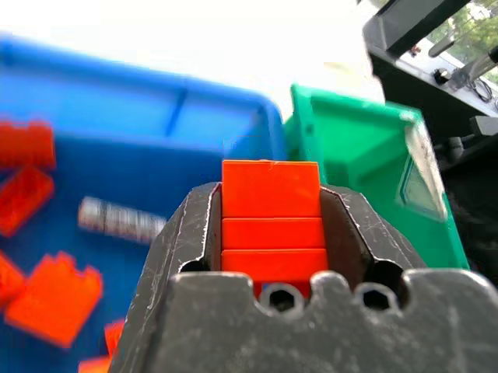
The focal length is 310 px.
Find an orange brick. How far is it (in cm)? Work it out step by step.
Position in the image: (271, 205)
Edge pixels: (222, 189), (319, 189)
Size in the image = 319 - 222 = 97 px
Physical size ≈ 2.9 cm
Distance from the camera = focal length · physical size / size in the image = 310 · 2.9 / 97 = 9.3 cm
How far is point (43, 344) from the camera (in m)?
0.139
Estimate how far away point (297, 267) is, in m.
0.084
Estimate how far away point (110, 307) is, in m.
0.159
